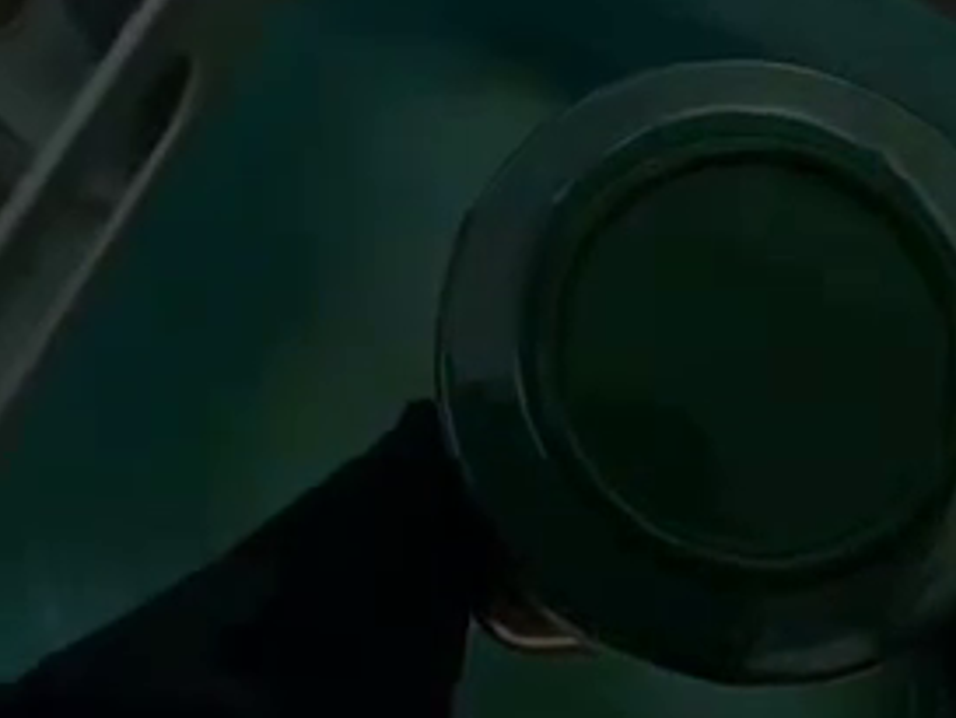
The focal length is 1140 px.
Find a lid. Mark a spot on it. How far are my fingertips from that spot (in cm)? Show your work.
Where the fingertips would meet: at (718, 449), depth ~ 10.9 cm
Lid: at (751, 366), depth ~ 8.0 cm
Forward = object depth - fingertip depth = 8.0 - 10.9 = -2.9 cm
Right of the fingertips ~ 0.0 cm
Down from the fingertips ~ -1.1 cm
Straight-line distance = sqrt(forward**2 + right**2 + down**2) = sqrt((-2.9)**2 + 0.0**2 + (-1.1)**2) = 3.1 cm
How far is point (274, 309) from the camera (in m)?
0.20
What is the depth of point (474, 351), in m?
0.08
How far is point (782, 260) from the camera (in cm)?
8.3
